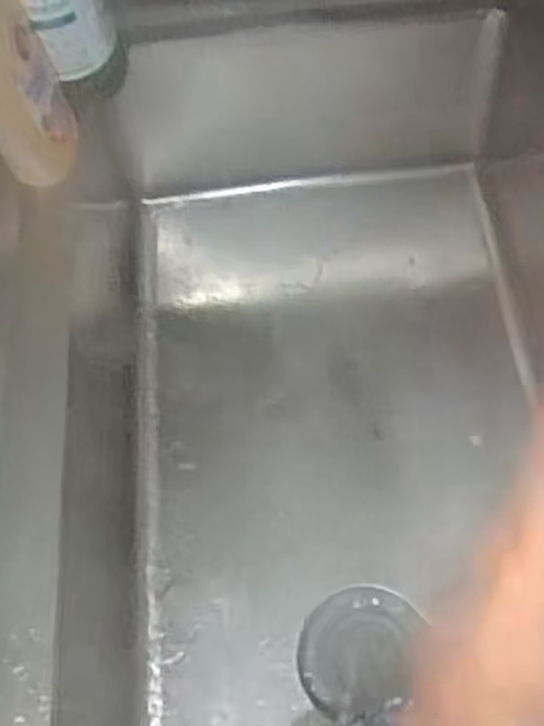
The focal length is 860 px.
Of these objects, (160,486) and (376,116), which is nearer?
(160,486)

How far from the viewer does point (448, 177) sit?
103.0cm

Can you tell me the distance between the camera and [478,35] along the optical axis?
2.747 ft

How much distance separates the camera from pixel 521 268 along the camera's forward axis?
3.238ft

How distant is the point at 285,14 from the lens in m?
0.80

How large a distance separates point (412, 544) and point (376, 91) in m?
0.47

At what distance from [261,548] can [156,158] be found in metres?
0.57

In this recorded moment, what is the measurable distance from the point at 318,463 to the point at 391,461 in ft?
0.24

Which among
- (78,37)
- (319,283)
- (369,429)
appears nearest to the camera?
(78,37)

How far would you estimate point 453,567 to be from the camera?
787 mm

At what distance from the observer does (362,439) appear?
2.818ft

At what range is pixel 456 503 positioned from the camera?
819 mm

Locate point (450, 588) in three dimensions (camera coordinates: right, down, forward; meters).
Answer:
(0.162, 0.202, 0.775)

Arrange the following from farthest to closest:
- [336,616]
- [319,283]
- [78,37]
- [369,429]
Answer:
[319,283], [369,429], [336,616], [78,37]

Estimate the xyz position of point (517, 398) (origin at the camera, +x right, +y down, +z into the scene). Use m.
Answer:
(0.250, 0.036, 0.860)

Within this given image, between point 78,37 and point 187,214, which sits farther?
point 187,214

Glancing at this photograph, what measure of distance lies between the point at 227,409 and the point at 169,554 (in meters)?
0.15

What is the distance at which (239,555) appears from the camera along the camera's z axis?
2.641 feet

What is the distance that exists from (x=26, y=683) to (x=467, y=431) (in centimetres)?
48.4

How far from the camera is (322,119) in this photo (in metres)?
1.01

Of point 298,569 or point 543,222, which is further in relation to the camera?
point 543,222

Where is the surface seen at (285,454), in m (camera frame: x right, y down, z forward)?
(0.014, 0.090, 0.855)

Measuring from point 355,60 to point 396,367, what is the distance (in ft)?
1.06
